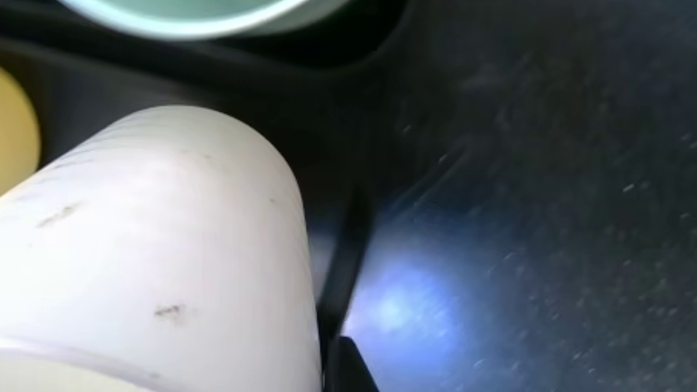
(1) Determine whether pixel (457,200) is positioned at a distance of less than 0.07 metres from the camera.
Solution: no
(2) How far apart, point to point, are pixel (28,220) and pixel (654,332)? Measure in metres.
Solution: 0.183
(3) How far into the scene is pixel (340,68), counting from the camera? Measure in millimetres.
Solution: 162
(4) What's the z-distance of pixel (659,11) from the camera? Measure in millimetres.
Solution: 154
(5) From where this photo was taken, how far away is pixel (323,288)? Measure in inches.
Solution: 6.9
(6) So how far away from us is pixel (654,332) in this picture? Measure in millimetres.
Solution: 172
